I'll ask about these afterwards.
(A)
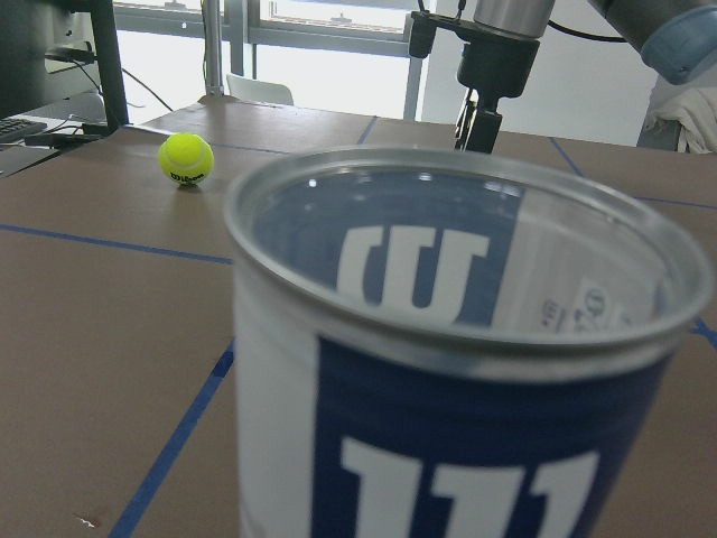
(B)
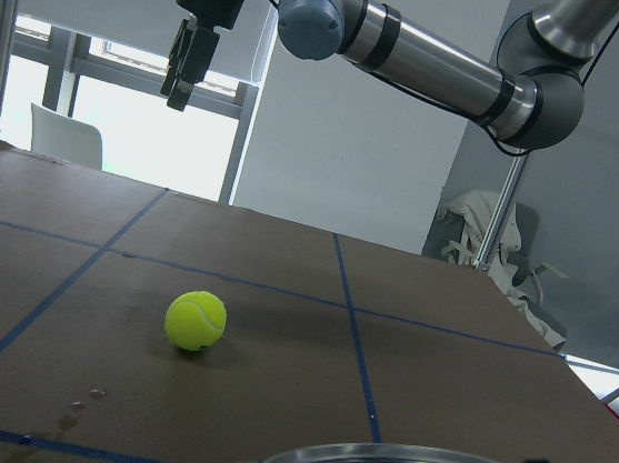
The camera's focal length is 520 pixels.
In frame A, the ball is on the left.
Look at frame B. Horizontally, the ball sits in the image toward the left.
